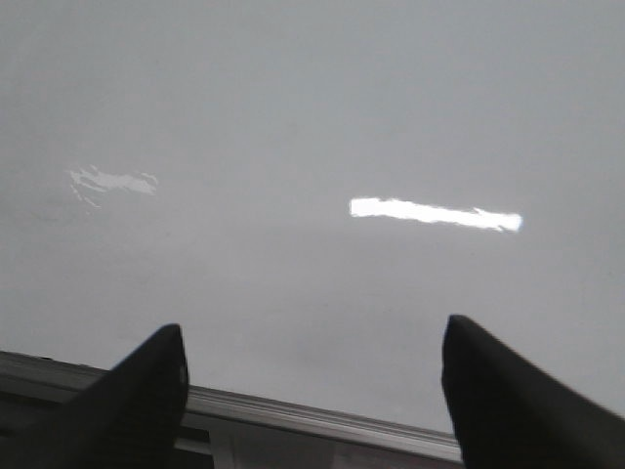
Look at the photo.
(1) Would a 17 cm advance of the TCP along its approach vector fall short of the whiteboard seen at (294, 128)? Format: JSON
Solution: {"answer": true}
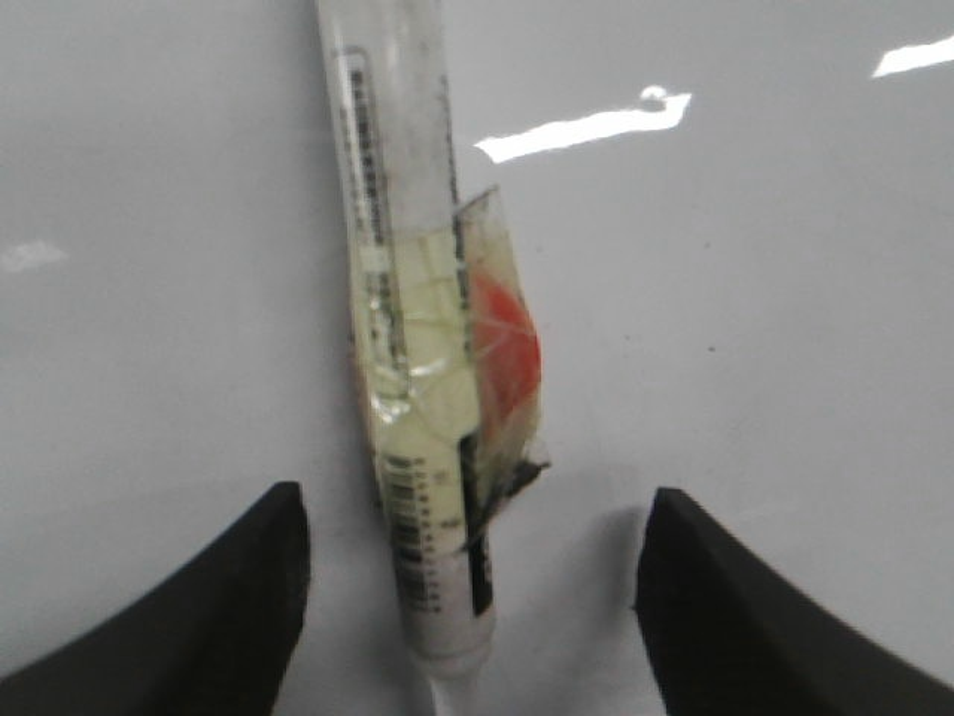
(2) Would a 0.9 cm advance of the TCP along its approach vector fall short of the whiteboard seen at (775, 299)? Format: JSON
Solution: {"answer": true}
